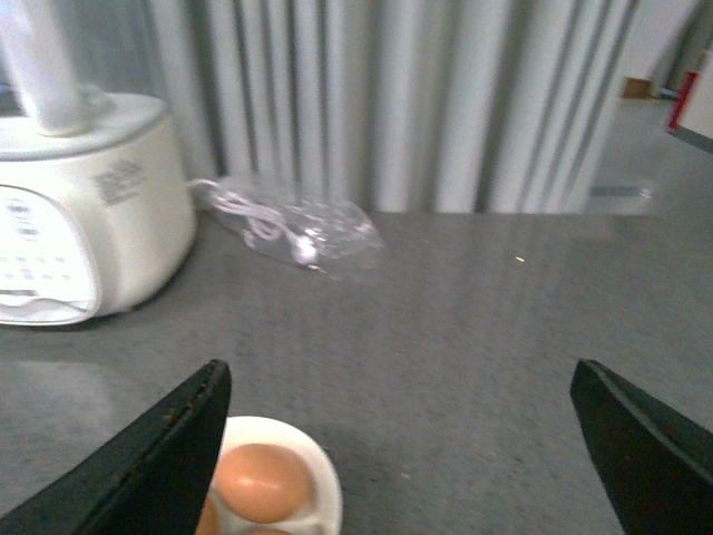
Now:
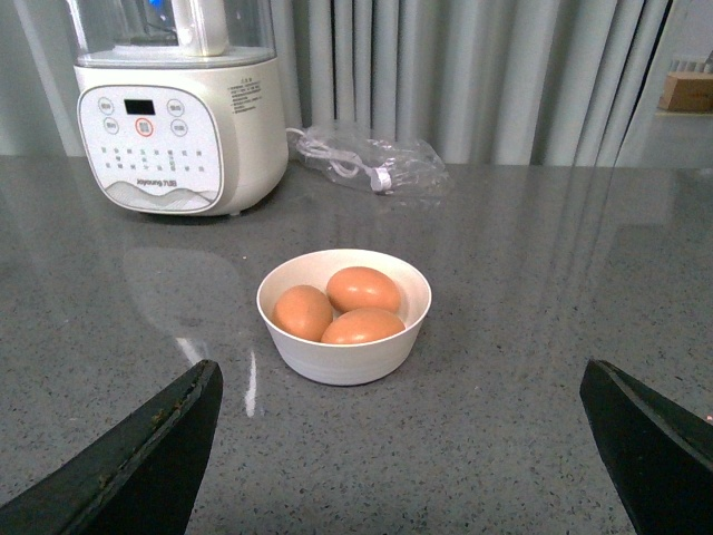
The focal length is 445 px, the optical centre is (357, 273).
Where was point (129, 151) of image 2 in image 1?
out of view
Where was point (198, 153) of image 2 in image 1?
[60, 259]
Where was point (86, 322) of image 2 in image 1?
out of view
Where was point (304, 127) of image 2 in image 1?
[218, 175]
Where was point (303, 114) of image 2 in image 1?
[217, 155]
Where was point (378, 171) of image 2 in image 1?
[301, 243]
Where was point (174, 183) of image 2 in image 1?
[33, 293]
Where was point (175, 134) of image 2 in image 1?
[25, 239]
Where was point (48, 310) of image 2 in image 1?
out of view
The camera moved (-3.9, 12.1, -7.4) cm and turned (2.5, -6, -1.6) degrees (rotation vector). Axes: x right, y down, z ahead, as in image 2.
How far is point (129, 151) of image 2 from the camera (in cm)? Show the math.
In image 1: out of view, so can't triangulate
Depth by eye ~ 45.4 cm
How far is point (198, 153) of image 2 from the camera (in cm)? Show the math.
In image 1: (60, 259)
Lens distortion: small
With the camera's turn undone = (60, 259) rotated by (-2.5, 6, 1.6) degrees = (124, 272)
Shift in y = 272 - 153 = 119 px
Pixels from centre = 272 - 273 = -1 px
Depth = (focal length * move down - pixels from centre * move ahead) / shift = (445 * 12.1 - (-1) * (-7.4)) / 119 = (5384.5 - 7.4) / 119 = 5377.1 / 119 = 45.2 cm
